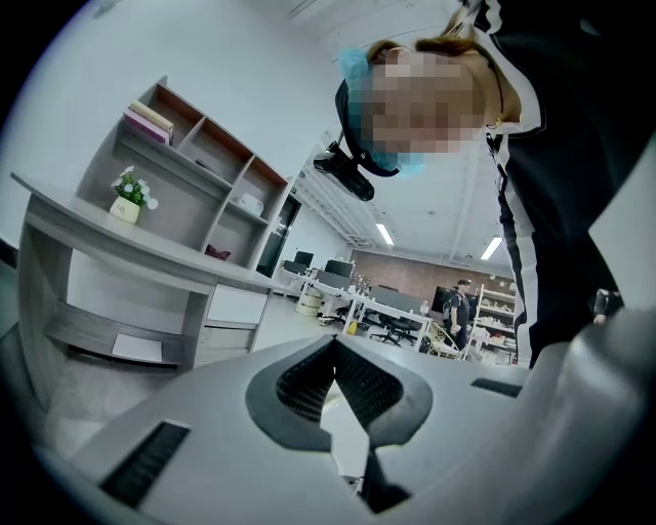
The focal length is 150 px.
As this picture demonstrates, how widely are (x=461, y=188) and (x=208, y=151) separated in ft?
10.445

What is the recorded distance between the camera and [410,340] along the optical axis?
361.8cm

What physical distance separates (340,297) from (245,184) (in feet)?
8.901

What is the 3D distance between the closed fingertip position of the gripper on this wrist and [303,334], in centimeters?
230.1

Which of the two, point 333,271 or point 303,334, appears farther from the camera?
point 333,271

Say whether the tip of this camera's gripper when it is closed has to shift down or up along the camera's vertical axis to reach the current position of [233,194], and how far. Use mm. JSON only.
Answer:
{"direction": "up", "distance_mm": 422}

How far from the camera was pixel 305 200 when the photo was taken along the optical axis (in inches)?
155.02

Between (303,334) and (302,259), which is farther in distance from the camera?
(302,259)

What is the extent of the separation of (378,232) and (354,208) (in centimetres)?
124.0

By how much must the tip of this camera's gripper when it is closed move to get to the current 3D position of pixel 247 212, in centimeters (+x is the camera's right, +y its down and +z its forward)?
(-44.1, -30.3, 61.2)

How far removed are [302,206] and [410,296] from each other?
142.24 inches

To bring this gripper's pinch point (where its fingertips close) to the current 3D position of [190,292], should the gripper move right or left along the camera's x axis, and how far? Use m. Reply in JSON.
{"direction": "left", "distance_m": 0.665}

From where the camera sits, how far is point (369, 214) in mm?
3631

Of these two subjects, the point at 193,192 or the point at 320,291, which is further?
the point at 320,291

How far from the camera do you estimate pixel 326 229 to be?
5.043 m

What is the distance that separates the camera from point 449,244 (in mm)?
3752

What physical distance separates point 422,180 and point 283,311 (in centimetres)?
356.3

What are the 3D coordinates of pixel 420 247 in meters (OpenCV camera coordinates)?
(2.923, -0.436, 4.639)

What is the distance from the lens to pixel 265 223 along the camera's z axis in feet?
2.637

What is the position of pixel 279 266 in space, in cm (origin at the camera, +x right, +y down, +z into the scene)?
(-139.9, 13.9, 402.9)

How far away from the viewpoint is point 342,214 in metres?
4.100

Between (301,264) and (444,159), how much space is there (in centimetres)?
343.1

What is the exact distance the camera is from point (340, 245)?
5.632 metres

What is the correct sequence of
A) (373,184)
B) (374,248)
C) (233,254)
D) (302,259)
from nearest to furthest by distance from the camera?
(233,254) → (373,184) → (302,259) → (374,248)

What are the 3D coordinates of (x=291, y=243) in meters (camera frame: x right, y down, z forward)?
(-1.108, -0.487, 4.214)

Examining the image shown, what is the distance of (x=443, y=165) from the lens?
178.0cm

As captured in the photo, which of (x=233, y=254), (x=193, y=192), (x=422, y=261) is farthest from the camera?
(x=422, y=261)
